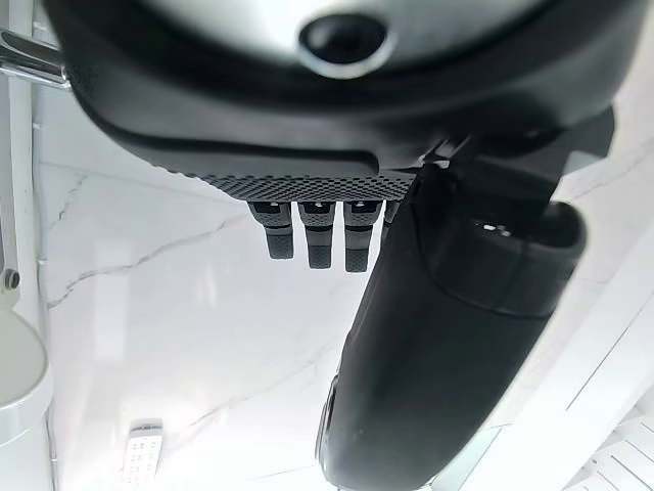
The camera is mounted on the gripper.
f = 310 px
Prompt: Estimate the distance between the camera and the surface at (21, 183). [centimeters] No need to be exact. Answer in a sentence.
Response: The camera sees the surface at (21, 183) at a depth of 41 centimeters.

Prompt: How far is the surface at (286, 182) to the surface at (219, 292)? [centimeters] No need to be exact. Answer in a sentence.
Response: Measured in 3D, the distance from the surface at (286, 182) to the surface at (219, 292) is 63 centimeters.

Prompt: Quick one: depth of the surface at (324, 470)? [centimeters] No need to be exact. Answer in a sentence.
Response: The distance between the lens and the surface at (324, 470) is 10 centimeters.

